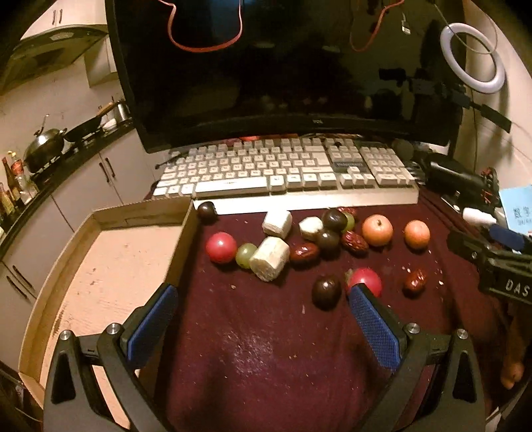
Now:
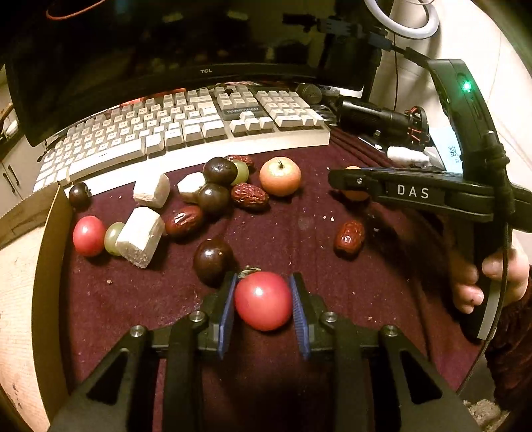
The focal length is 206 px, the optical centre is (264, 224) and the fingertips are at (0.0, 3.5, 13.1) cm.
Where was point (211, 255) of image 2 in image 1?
[326, 284]
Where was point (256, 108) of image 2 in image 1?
[360, 164]
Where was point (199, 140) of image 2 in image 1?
[314, 187]
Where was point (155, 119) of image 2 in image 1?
[276, 160]
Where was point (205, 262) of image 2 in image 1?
[322, 288]
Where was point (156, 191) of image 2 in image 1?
[283, 226]
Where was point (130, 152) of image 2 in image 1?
[257, 186]
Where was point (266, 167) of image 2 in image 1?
[368, 221]
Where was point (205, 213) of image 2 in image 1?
[320, 250]
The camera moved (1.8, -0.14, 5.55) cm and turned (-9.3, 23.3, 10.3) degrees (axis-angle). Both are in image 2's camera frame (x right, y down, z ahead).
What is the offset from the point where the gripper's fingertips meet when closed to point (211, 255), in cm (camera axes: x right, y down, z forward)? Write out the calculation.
Match in image 1: (326, 284)
Lens distortion: too large to triangulate
Depth ≈ 11.3 cm
Right of the camera = (x − centre x) × depth ÷ focal length = (211 − 264) × 11.3 ÷ 206 = -2.9 cm
Down from the camera = (y − centre y) × depth ÷ focal length = (255 − 224) × 11.3 ÷ 206 = 1.7 cm
Offset = (right, down, depth) − fingertips = (-2.9, 1.7, 11.3) − (0.0, 3.5, 13.1) = (-2.9, -1.8, -1.8) cm
Between the fingers? no
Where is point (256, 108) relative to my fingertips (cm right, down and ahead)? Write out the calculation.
Match in image 1: (360, 164)
Lens distortion: too large to triangulate
Depth ≈ 25.3 cm
Right of the camera ≈ -1.1 cm
Down from the camera ≈ -16.1 cm
Offset = (right, down, depth) − fingertips = (-1.1, -16.1, 25.3) − (0.0, 3.5, 13.1) = (-1.1, -19.6, 12.2) cm
Between the fingers? no
